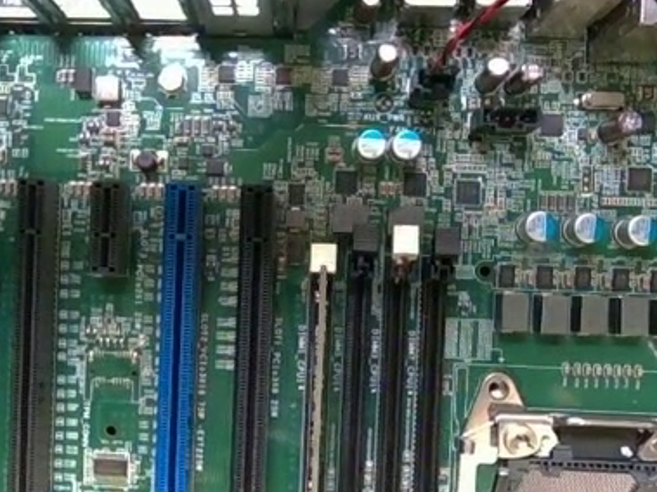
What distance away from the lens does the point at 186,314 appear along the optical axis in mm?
178

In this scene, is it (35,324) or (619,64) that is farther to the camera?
(619,64)

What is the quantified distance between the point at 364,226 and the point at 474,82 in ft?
0.18

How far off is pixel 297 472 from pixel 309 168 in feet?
0.28

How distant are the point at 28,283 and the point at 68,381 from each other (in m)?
0.03

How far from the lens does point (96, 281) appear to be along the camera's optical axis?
18.8 cm

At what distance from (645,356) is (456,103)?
86mm

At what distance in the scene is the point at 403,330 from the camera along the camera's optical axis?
0.19m

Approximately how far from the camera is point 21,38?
190 millimetres

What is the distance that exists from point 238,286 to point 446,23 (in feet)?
0.30

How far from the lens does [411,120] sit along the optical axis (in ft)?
0.64

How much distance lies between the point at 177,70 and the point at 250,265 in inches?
2.36

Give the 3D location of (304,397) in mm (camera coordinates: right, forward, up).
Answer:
(-7, 188, -42)

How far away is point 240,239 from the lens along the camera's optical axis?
181 mm

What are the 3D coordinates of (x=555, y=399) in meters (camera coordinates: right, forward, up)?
(0.062, 0.191, -0.042)

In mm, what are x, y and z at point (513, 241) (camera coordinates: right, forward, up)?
(50, 193, 1)

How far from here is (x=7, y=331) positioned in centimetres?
18.5

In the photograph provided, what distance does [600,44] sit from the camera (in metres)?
0.19

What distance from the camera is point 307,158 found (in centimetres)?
19.2
